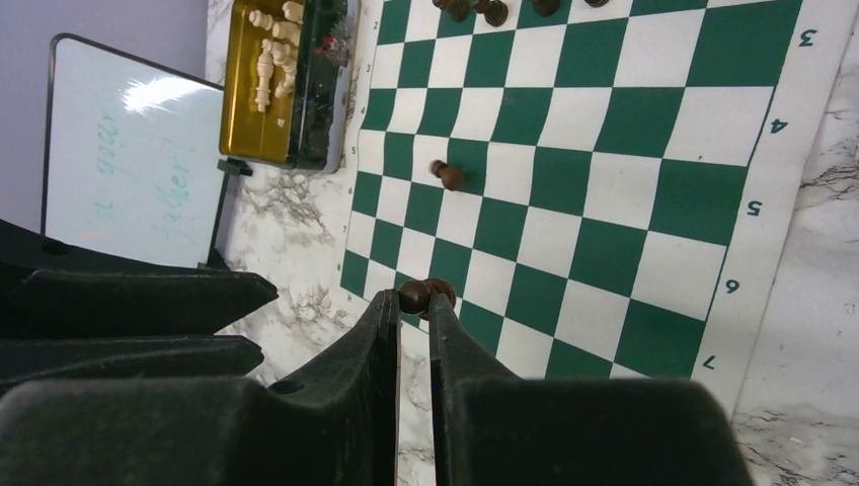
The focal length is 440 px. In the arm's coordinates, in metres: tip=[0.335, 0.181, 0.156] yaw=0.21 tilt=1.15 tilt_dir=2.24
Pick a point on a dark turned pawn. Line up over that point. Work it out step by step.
Dark turned pawn: pixel (452, 174)
Spot straight below the gripper: (597, 293)
Error right in the picture ≈ -0.093 m
Error up in the picture ≈ 0.082 m
Picture right, in the arm's axes = (cos(yaw), sin(yaw)) = (cos(0.21), sin(0.21)) = (0.978, 0.208)
Picture up, in the arm's axes = (-sin(yaw), cos(yaw)) = (-0.208, 0.978)
Move = error right × picture right + error up × picture up = -0.093 × (0.978, 0.208) + 0.082 × (-0.208, 0.978) = (-0.108, 0.061) m
Goal = tip + move = (0.335, 0.181) + (-0.108, 0.061) = (0.227, 0.242) m
Length of the move = √((-0.108)² + 0.061²) = 0.124 m
Lined up already (within 0.02 m)? 0.124 ≥ 0.02, so no
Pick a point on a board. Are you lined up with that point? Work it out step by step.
Board: pixel (621, 115)
Spot straight below the gripper: (597, 293)
Error right in the picture ≈ 0.020 m
Error up in the picture ≈ 0.096 m
Picture right, in the arm's axes = (cos(yaw), sin(yaw)) = (cos(0.21), sin(0.21)) = (0.978, 0.208)
Picture up, in the arm's axes = (-sin(yaw), cos(yaw)) = (-0.208, 0.978)
Move = error right × picture right + error up × picture up = 0.020 × (0.978, 0.208) + 0.096 × (-0.208, 0.978) = (0.000, 0.098) m
Goal = tip + move = (0.335, 0.181) + (0.000, 0.098) = (0.335, 0.279) m
Length of the move = √(0.000² + 0.098²) = 0.098 m
Lined up (within 0.02 m)? 0.098 ≥ 0.02, so no
